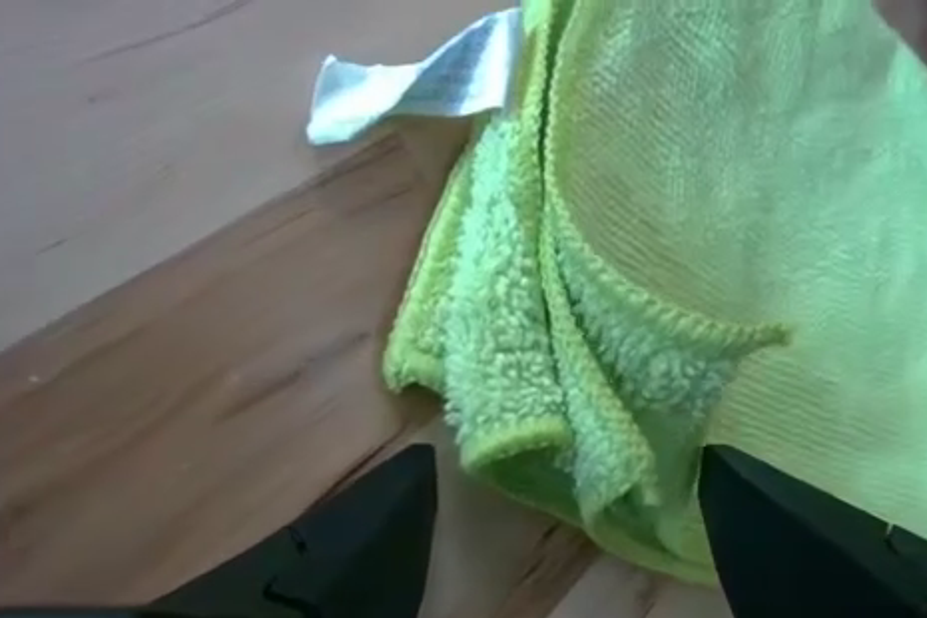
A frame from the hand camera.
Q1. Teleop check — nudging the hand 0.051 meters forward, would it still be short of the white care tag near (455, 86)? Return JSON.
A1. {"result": false}

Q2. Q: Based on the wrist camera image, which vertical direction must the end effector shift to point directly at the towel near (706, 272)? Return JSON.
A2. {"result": "up"}

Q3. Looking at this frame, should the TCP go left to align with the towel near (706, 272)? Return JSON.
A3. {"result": false}

